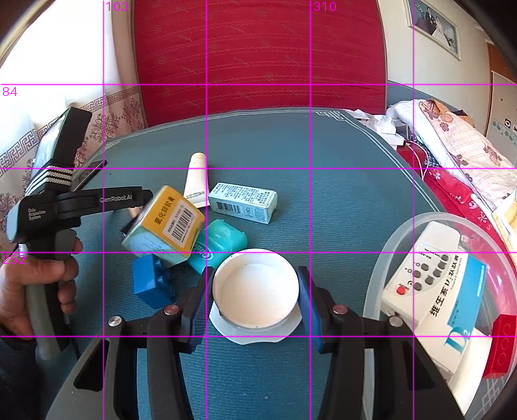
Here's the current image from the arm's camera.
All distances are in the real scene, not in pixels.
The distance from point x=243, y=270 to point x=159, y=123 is 124.0 centimeters.
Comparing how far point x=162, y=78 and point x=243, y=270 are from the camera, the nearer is point x=243, y=270.
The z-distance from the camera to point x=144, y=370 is 9.5 centimeters.
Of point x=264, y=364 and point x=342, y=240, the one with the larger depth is point x=342, y=240.
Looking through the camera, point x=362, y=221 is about 18.2 centimeters away.
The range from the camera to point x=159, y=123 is 101.2 centimeters.
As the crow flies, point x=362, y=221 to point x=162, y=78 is 125.1 centimeters.
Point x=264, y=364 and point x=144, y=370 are 8.6 centimeters apart.
